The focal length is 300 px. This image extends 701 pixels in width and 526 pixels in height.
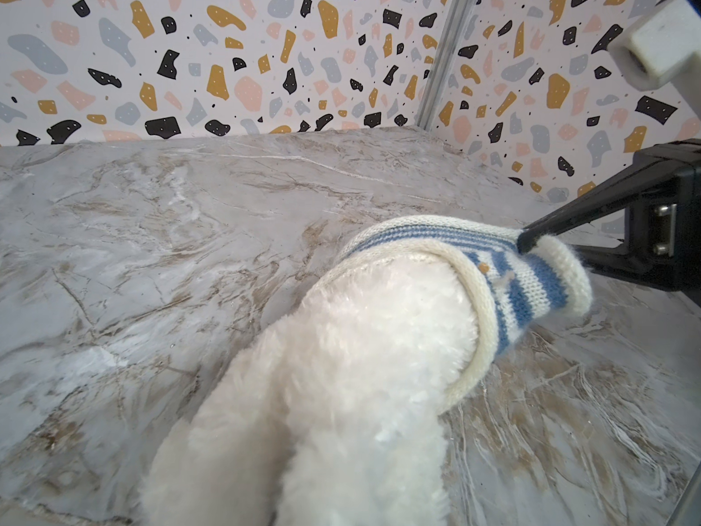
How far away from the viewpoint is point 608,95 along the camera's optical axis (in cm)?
62.0

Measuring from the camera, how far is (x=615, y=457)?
0.266 metres

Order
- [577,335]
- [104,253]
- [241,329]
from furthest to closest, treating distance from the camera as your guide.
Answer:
[577,335], [104,253], [241,329]

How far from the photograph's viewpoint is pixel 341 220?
1.435 ft

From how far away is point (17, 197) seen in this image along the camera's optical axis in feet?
1.074

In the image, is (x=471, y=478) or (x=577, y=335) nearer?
(x=471, y=478)

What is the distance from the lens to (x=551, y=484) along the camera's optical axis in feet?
0.772

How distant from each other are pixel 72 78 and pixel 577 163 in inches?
35.87

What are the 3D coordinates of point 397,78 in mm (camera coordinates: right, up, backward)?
(110, 426, -788)

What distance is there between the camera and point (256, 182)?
18.30 inches

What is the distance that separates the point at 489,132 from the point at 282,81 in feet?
1.644

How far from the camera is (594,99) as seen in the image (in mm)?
635

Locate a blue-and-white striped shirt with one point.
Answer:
(523, 292)

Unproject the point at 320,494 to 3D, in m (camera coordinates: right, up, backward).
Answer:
(-0.007, -0.048, -0.065)

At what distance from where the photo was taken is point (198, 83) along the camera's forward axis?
1.768ft

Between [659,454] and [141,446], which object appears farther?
[659,454]

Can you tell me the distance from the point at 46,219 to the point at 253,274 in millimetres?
248

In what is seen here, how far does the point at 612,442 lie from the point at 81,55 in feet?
2.550
